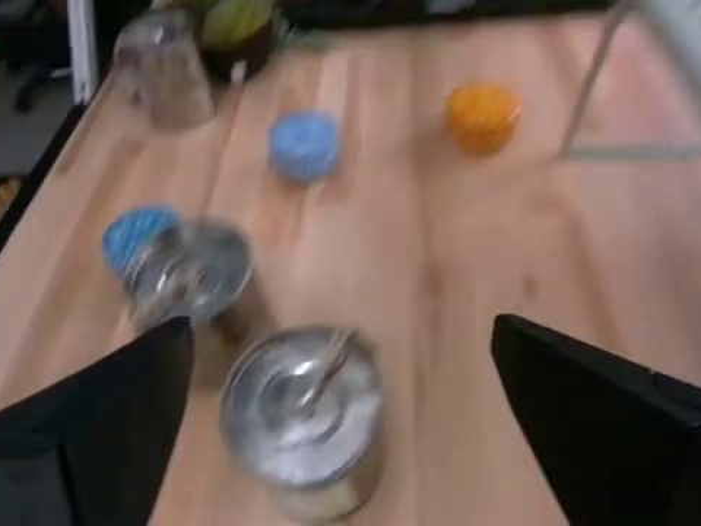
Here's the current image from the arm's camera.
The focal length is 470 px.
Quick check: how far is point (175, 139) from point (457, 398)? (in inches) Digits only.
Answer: 14.6
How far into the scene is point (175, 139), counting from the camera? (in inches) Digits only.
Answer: 18.8
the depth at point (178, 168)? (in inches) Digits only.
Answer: 17.7
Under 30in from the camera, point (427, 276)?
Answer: yep
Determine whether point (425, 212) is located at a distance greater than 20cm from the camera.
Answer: yep
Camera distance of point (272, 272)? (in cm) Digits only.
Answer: 36.8
